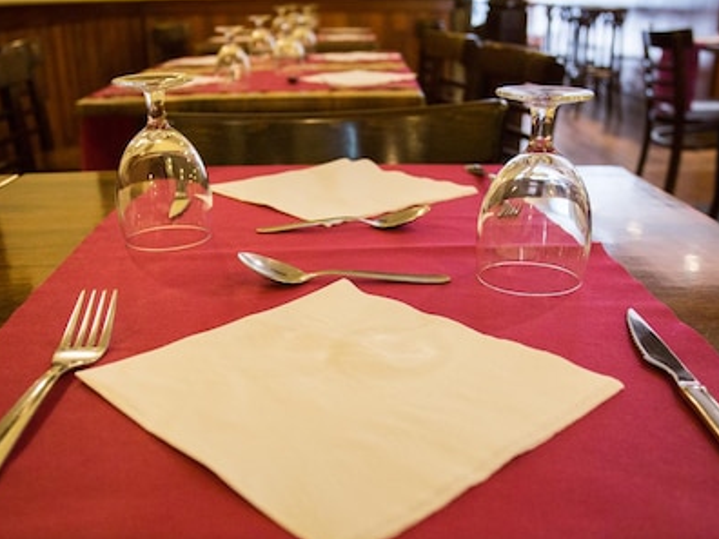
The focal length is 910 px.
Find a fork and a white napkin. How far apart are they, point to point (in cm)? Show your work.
Fork: at (20, 414), depth ≈ 44.4 cm
White napkin: at (351, 411), depth ≈ 44.3 cm
Offset in the image plane ≈ 16.1 cm
Depth offset = 44.4 - 44.3 = 0.1 cm
Total distance = √(offset in the image plane² + depth offset²) = √(16.1² + 0.1²) = 16.1 cm
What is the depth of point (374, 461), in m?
0.403
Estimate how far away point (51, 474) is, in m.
0.408
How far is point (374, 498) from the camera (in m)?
0.381
